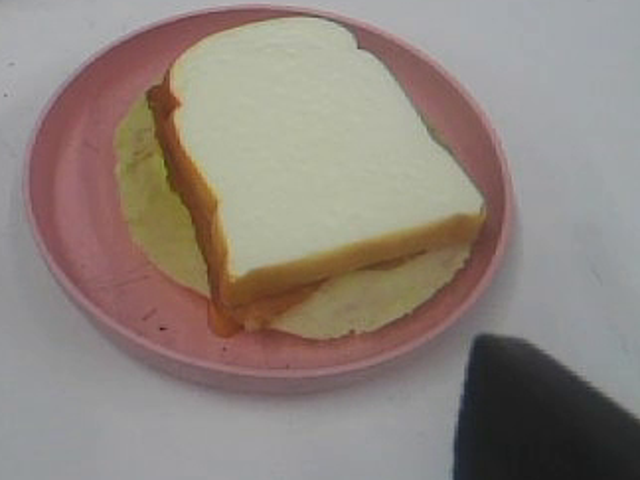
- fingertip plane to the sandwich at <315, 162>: 272 millimetres.
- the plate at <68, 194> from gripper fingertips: 334 millimetres.
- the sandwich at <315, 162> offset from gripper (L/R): Right by 63 millimetres.
